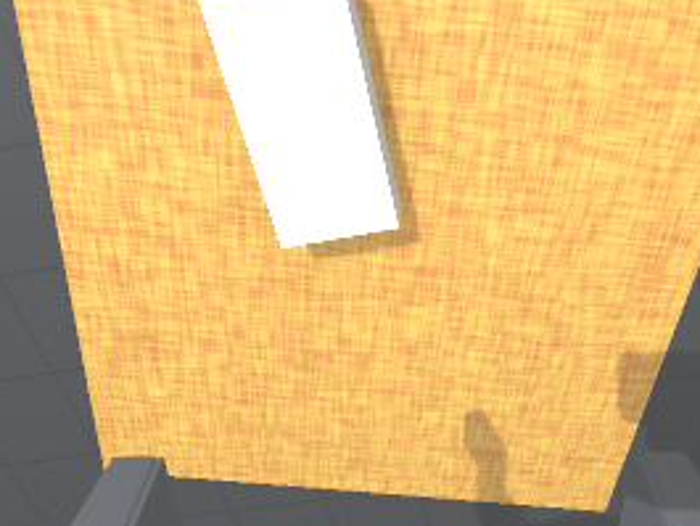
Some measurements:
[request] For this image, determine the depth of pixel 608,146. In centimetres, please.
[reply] Close to 27.9 centimetres.
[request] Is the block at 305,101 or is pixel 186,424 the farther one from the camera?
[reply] pixel 186,424
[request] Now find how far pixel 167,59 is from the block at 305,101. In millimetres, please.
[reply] Somewhere around 63 millimetres.
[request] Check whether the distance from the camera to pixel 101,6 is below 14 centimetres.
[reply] No
